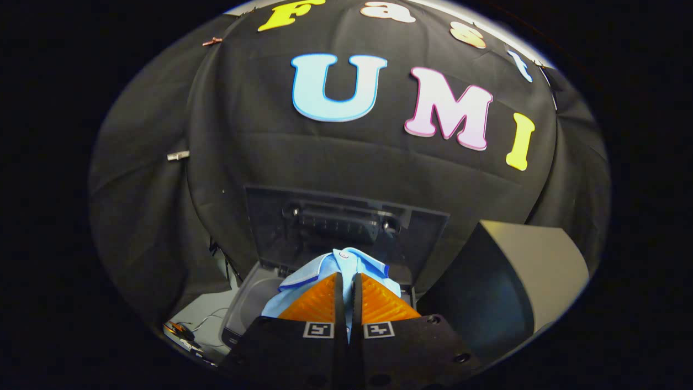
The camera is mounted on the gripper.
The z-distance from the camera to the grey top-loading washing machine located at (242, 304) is 0.26 m.
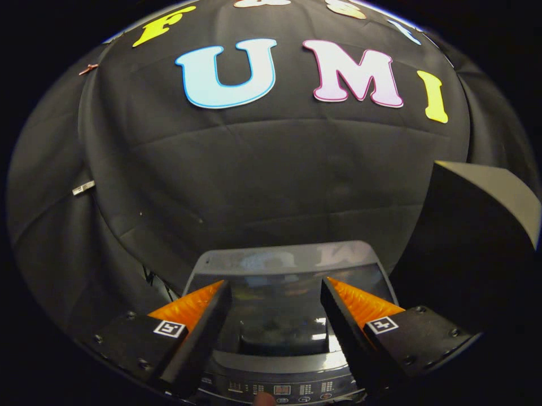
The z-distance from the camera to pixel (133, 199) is 0.61 m.
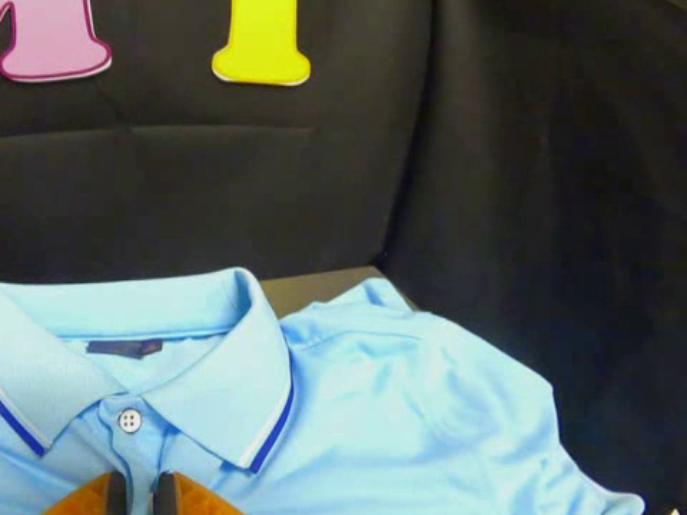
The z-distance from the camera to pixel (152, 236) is 0.68 m.
